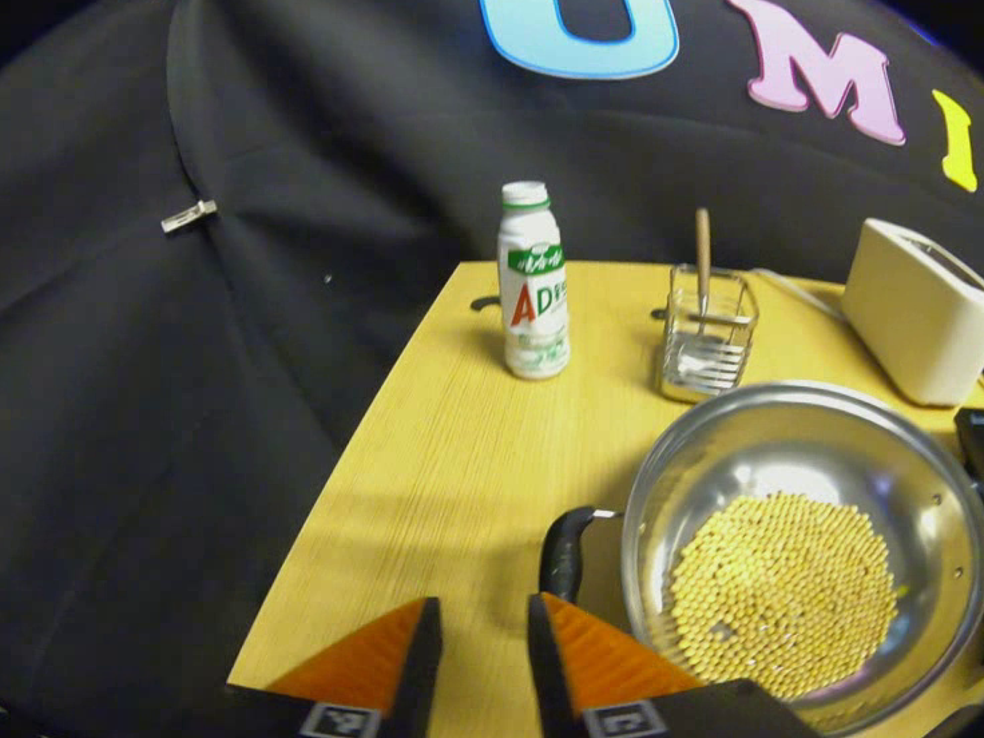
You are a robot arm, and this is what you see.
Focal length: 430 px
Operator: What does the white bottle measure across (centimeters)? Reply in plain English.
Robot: The white bottle measures 5.4 centimetres across.
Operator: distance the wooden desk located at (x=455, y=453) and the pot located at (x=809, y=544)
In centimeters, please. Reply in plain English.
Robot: Measured in 3D, the distance from the wooden desk to the pot is 27.6 centimetres.
